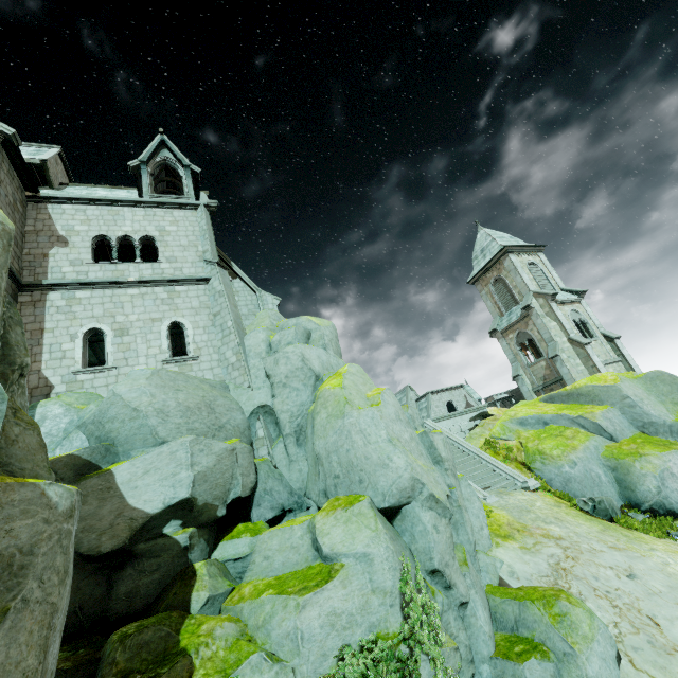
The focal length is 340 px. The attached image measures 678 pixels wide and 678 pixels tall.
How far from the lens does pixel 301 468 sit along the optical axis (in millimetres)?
12703

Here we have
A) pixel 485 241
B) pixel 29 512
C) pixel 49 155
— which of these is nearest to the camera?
pixel 29 512

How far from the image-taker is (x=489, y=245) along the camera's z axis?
113ft

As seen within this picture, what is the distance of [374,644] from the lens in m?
6.32

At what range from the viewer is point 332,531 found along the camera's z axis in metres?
8.10

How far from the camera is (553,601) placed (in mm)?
8859

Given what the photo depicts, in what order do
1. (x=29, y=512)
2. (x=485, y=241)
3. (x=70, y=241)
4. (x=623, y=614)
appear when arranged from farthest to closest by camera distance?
(x=485, y=241) > (x=70, y=241) > (x=623, y=614) > (x=29, y=512)

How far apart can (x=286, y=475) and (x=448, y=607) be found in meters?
6.54

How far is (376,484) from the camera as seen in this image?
360 inches

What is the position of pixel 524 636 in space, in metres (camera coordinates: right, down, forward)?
(4.79, 7.66, 8.73)

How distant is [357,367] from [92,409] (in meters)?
9.22

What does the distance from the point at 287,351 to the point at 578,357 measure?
82.7ft

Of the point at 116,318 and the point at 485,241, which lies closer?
the point at 116,318

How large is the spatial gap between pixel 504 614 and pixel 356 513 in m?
5.27

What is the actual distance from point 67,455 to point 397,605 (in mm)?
8811

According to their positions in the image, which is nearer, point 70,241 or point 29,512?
point 29,512

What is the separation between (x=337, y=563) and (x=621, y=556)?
9.90 meters

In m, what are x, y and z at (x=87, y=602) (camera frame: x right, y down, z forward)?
(-5.82, 6.09, 7.85)

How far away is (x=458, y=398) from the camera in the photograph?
1882 inches

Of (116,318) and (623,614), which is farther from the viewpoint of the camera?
(116,318)

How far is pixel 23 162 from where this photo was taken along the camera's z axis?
1492 centimetres

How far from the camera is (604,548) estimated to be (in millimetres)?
11328

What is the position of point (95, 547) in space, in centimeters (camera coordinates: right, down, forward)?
(-565, 483, 787)
